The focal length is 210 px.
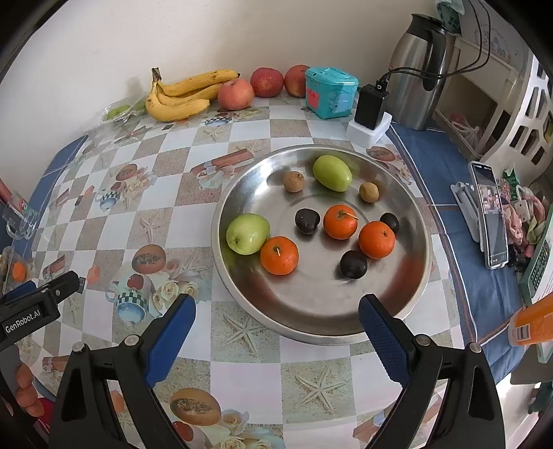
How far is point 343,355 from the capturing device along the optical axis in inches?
6.63

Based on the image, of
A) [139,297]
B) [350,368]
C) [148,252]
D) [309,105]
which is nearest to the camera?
[350,368]

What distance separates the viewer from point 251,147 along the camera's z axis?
301 millimetres

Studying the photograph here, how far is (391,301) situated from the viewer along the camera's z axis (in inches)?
7.04

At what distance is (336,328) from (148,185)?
318mm

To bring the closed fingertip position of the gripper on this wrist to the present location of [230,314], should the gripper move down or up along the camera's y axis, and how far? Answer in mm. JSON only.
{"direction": "down", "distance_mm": 38}

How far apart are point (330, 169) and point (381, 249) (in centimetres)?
10.8

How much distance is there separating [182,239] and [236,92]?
0.290m

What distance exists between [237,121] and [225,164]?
0.381 feet

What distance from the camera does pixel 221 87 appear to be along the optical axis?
1.085 ft

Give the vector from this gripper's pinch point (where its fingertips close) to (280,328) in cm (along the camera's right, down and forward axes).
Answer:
(0.2, 3.4, 2.6)

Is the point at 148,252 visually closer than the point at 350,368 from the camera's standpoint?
No

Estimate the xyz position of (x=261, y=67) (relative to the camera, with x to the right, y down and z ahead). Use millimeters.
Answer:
(-35, -411, 390)

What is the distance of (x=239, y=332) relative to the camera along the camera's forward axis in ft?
0.603

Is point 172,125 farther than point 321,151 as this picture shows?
Yes

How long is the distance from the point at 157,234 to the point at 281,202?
0.160m

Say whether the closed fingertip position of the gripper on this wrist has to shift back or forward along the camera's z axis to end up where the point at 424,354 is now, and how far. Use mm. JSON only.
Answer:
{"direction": "back", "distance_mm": 74}

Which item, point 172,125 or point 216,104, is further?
point 216,104

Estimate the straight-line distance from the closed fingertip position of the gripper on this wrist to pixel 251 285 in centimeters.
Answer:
6.8

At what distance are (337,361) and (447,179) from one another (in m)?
0.343

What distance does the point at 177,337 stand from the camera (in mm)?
85

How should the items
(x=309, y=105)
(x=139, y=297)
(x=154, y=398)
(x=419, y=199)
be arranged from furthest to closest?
1. (x=309, y=105)
2. (x=419, y=199)
3. (x=139, y=297)
4. (x=154, y=398)

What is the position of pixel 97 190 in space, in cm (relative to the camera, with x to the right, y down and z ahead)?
(-33.4, -8.8, 28.8)

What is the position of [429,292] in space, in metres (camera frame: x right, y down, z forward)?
(0.175, 0.062, 0.188)

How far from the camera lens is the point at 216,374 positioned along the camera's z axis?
163mm

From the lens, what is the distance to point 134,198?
10.63 inches

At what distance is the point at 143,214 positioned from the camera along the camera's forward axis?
0.254 m
